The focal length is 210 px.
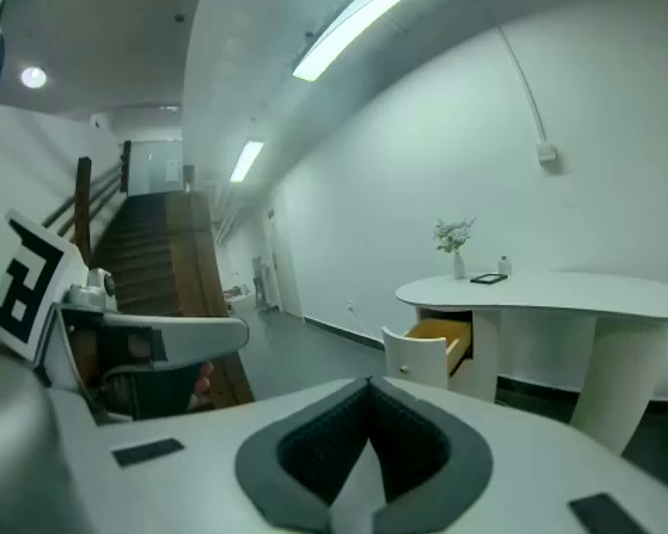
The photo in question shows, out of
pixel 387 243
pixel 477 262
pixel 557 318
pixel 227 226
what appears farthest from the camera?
pixel 227 226

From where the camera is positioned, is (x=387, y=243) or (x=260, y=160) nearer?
(x=387, y=243)

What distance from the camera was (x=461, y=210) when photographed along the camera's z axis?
41.74 inches

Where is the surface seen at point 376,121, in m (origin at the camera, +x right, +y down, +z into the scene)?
(0.293, -1.138, 1.454)

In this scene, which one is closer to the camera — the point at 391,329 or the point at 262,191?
the point at 391,329

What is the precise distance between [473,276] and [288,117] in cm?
241.0

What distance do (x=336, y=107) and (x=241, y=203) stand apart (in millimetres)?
2907

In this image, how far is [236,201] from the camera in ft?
12.886

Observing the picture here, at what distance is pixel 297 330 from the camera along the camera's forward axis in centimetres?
276.2

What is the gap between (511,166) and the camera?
0.791m

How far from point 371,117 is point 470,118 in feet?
2.697

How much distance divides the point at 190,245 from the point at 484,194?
1.368 m

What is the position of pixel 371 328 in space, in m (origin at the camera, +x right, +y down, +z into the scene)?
(0.341, 0.566, 1.888)

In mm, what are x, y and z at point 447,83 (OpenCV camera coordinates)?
(642, -1138, 944)

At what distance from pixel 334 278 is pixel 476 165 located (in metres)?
1.667

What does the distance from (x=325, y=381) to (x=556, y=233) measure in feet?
5.801

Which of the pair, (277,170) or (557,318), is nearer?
(557,318)

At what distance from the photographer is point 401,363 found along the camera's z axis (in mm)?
633

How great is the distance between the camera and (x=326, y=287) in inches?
94.47

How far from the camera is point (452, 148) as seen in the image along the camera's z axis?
1.032 m

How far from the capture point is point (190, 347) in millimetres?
127

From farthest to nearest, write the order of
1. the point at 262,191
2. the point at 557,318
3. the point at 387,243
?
the point at 262,191
the point at 387,243
the point at 557,318

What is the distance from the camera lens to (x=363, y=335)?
2010mm
